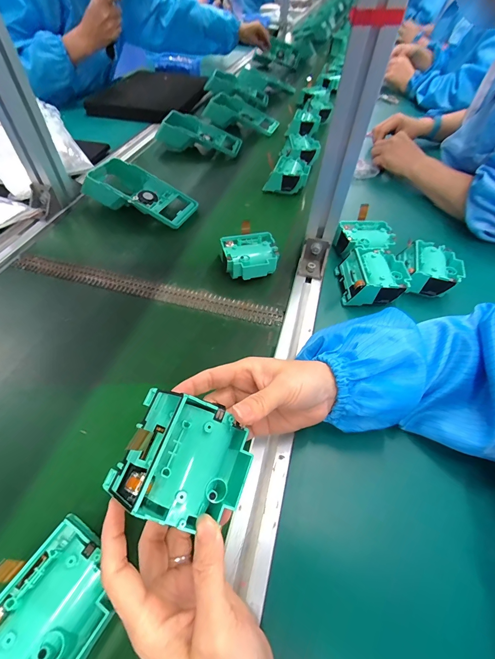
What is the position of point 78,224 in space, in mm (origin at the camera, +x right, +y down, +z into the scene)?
(-313, -196, 564)

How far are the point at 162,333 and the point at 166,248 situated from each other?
0.582 feet

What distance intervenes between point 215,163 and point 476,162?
496 millimetres

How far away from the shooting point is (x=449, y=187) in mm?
564

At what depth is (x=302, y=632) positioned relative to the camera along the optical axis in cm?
37.5

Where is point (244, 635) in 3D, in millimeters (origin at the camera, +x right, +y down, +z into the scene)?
(-2, 156, 155)

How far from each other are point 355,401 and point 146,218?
452 millimetres

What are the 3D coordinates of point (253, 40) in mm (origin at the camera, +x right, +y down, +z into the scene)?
(22, -1116, 1173)

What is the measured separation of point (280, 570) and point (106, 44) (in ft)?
3.946

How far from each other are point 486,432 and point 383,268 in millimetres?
221

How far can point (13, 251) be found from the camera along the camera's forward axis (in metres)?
0.462

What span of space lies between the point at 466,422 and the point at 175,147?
738mm

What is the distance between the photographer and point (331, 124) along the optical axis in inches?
13.20

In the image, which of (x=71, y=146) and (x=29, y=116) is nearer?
(x=29, y=116)

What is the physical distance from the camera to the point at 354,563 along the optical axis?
0.413 meters

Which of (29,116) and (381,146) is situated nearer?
(29,116)

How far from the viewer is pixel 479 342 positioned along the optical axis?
275 mm

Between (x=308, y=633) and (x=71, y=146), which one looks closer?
(x=308, y=633)

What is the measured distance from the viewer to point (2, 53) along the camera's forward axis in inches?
14.97

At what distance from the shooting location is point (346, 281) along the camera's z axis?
0.412 meters

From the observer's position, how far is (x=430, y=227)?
0.561 m

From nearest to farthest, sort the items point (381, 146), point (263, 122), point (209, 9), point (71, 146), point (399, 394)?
point (399, 394)
point (71, 146)
point (381, 146)
point (263, 122)
point (209, 9)

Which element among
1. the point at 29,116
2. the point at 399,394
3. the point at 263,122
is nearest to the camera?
the point at 399,394
